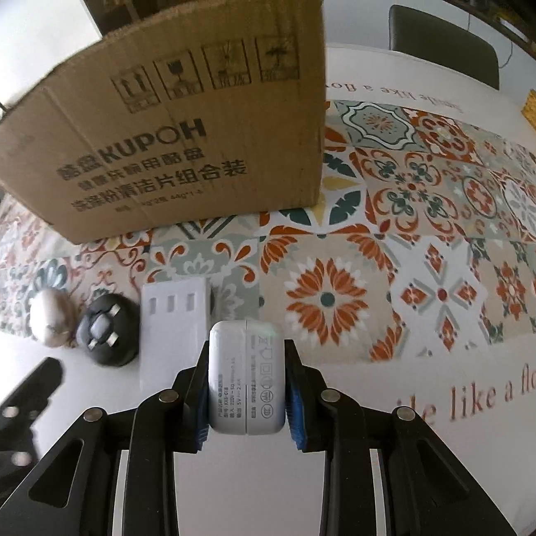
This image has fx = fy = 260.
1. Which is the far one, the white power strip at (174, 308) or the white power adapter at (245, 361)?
the white power strip
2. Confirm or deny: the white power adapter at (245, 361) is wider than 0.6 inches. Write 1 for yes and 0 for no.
1
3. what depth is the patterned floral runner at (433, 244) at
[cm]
15.9 centimetres
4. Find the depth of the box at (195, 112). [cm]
10.1 centimetres
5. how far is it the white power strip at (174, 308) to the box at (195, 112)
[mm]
115 millimetres
